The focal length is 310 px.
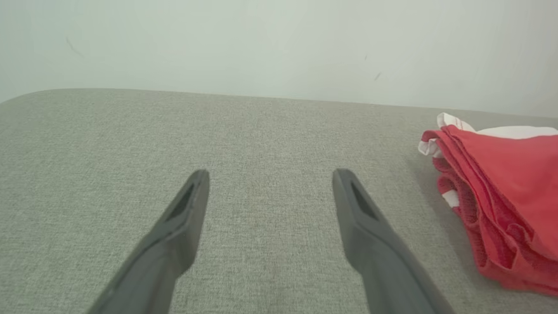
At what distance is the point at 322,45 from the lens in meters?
0.60

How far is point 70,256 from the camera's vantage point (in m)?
0.19

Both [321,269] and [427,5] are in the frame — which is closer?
[321,269]

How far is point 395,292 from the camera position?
65 mm

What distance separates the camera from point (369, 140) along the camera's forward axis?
0.35m

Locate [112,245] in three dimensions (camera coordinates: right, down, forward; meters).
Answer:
(-0.115, 0.061, 0.202)

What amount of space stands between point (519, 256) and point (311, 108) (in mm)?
299

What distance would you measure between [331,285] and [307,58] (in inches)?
19.69

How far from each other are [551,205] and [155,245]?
0.28m

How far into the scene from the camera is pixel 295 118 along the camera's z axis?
0.39m

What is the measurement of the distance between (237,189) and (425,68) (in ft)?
1.81

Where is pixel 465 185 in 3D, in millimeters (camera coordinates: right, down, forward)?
(155, 24, 257)

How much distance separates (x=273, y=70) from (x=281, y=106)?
0.694 ft

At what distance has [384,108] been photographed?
0.47 meters

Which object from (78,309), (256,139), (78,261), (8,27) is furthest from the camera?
(8,27)

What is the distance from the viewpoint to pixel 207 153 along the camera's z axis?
0.985ft

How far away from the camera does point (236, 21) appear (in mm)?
568

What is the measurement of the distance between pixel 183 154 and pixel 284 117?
147mm

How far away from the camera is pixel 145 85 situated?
605 mm

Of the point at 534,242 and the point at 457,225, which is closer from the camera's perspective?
the point at 534,242

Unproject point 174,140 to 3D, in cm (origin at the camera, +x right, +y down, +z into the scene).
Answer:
(-10.9, -1.7, 31.5)

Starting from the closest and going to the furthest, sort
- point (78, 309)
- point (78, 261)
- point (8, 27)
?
point (78, 309) → point (78, 261) → point (8, 27)

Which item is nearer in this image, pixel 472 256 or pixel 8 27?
pixel 472 256
